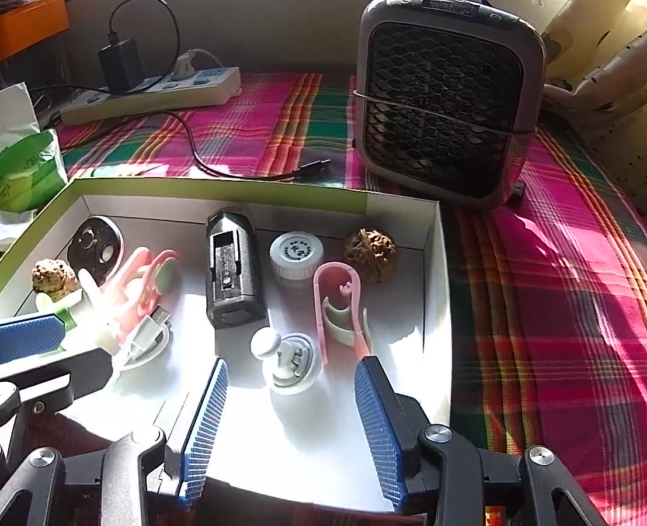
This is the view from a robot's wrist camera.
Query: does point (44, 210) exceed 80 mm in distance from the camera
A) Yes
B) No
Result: A
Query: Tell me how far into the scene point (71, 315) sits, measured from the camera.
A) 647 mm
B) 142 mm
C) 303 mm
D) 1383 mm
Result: B
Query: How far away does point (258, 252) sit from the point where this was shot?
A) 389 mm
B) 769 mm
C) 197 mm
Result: C
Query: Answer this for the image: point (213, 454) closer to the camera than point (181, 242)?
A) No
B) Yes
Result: B
